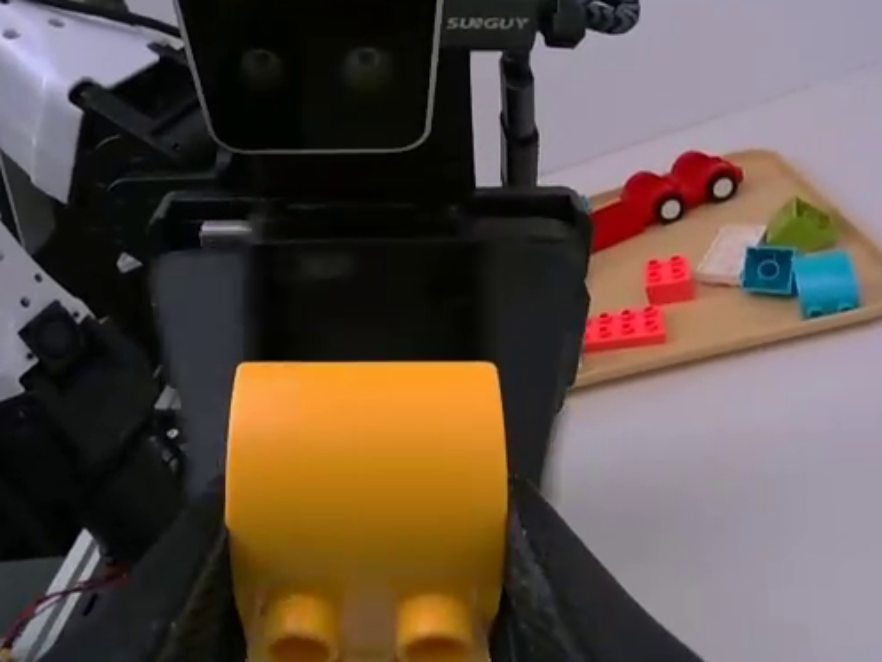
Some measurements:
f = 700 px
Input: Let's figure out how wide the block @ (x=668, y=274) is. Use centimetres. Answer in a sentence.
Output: That'd be about 3.1 cm.
